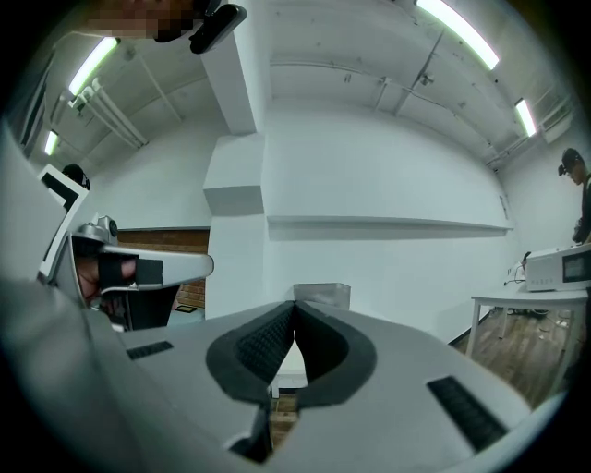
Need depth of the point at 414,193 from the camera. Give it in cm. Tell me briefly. I'd estimate 100.4 cm.
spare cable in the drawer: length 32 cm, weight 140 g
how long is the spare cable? the spare cable is 32 cm long.
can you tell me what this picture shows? a fisheye view from a gripper with its dark jaws closed in front, in a white-walled room with strip lights, a white table and a person in dark clothes off to the right.
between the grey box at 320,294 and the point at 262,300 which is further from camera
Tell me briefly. It's the grey box at 320,294.
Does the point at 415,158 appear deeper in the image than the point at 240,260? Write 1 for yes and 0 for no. 1
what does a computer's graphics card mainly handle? rendering images and video
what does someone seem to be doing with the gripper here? holding and operating it by hand
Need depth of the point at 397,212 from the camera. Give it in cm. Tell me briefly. It's roughly 95.4 cm from the lens.
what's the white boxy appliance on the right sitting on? a white table
